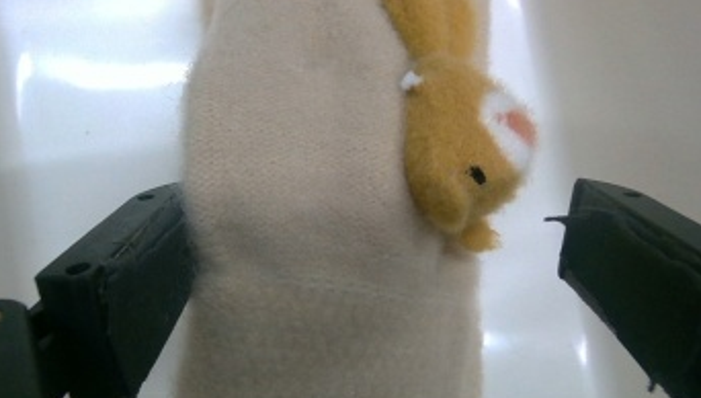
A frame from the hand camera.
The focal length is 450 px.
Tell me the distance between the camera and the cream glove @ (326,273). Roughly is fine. Looks like 8 cm.
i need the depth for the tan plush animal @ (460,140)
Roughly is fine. About 9 cm.
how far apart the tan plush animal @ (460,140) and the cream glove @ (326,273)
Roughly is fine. It comes to 4 cm.
